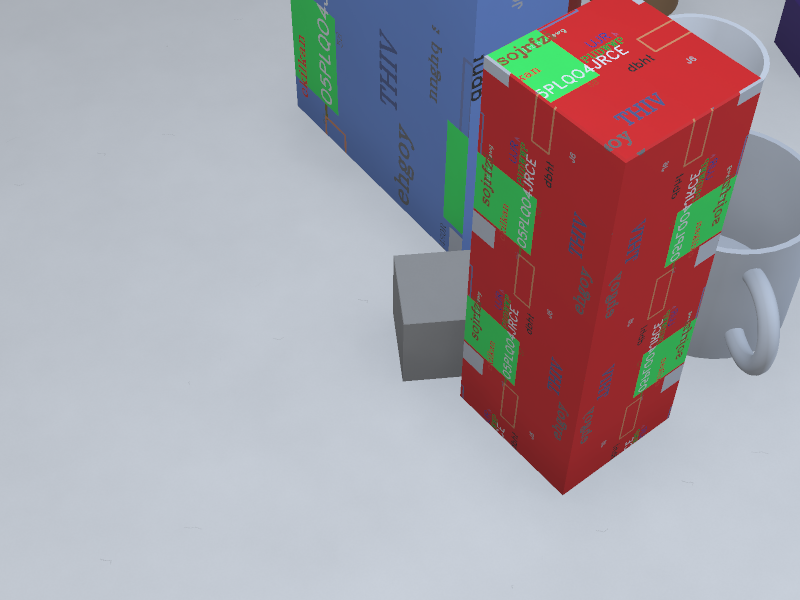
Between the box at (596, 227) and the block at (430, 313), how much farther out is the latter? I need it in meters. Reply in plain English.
By about 0.142 m.
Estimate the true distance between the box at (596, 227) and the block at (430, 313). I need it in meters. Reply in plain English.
Just about 0.157 m.
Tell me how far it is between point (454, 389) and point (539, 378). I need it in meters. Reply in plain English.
~0.085 m
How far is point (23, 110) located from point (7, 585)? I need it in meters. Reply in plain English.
Looks like 0.323 m.
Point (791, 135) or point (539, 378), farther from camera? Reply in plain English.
It's point (791, 135).
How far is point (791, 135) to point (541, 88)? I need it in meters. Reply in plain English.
0.354 m
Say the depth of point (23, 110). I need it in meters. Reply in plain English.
Somewhere near 0.779 m.
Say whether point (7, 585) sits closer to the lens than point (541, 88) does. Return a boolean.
false
